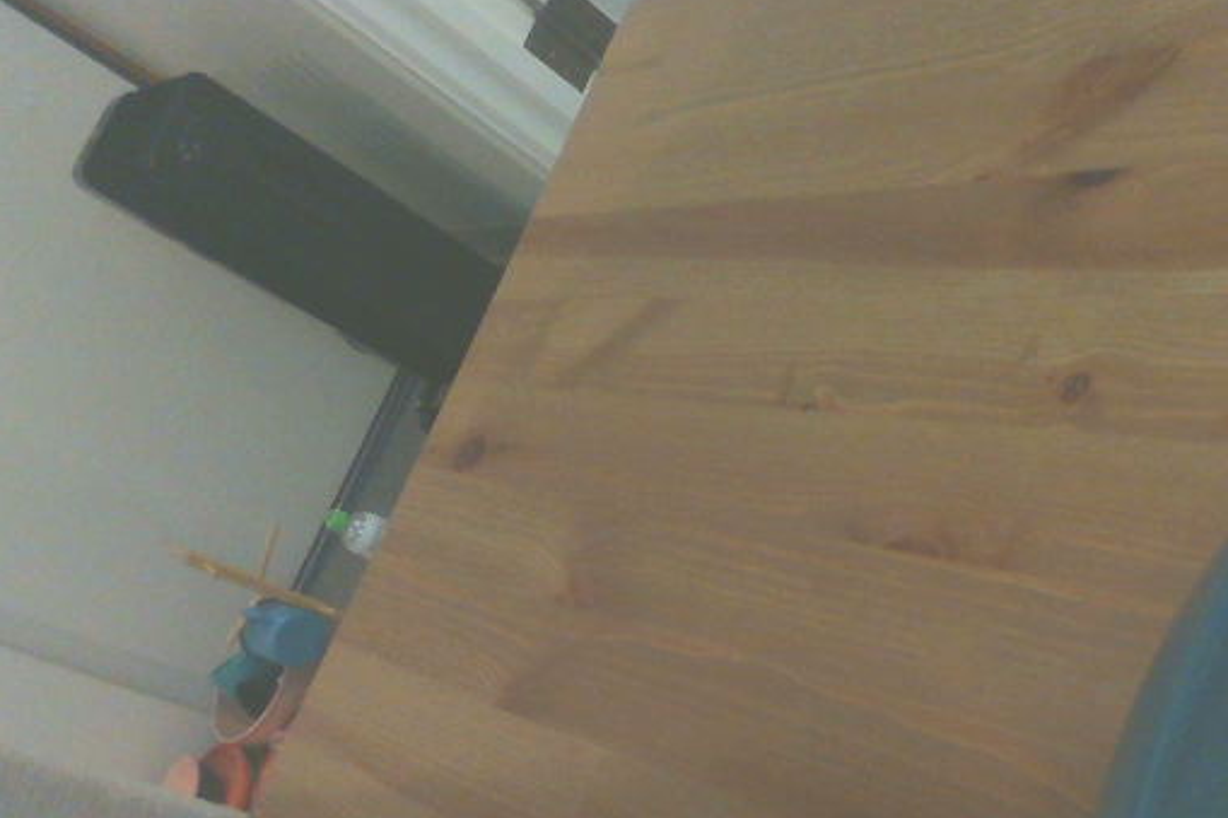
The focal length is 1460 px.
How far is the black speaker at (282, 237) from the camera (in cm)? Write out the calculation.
Actual size: about 21.5 cm
Edges: (256, 283), (329, 158)
Size in the image = sqrt((329 - 256)^2 + (283 - 158)^2) = 145 px
Distance from the camera = focal length * actual size / size in the image = 1460 * 21.5 / 145 = 216.5 cm
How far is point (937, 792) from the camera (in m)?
0.42
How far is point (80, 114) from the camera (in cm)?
226.6
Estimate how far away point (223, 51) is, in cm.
212.6
